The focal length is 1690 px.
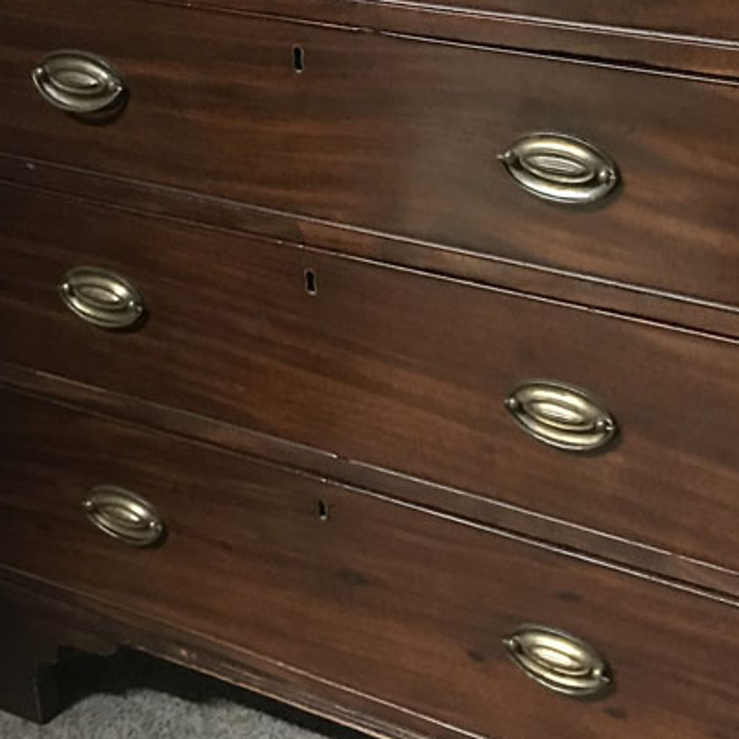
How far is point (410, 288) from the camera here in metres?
1.18

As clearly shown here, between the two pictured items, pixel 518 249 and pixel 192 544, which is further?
pixel 192 544

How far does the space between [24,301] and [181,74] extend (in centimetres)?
28

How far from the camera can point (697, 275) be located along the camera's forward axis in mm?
1041

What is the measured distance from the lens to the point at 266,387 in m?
1.29

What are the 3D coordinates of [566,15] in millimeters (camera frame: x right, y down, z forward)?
(120, -216, 1021)

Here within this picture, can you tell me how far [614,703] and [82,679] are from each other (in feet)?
2.09

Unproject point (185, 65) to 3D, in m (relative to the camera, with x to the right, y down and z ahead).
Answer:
(-0.13, -0.22, 1.21)

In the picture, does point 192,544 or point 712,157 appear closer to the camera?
point 712,157

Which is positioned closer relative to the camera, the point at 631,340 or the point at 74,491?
the point at 631,340

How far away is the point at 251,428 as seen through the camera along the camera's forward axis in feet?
4.33

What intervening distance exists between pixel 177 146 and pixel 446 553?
360mm

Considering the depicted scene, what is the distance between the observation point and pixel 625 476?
3.72ft

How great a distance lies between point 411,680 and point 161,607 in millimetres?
256

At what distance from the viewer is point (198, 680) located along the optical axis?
164 cm

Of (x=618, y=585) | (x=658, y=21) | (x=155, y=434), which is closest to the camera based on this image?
(x=658, y=21)

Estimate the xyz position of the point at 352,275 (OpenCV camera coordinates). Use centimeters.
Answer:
(-1, -7, 120)

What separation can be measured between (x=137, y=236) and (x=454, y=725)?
1.48ft

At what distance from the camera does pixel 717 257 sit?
1028mm

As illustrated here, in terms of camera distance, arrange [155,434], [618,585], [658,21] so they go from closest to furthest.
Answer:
[658,21] < [618,585] < [155,434]

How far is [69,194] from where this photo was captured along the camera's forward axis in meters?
1.33

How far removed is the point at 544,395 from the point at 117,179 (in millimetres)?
381

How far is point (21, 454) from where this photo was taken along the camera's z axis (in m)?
1.48
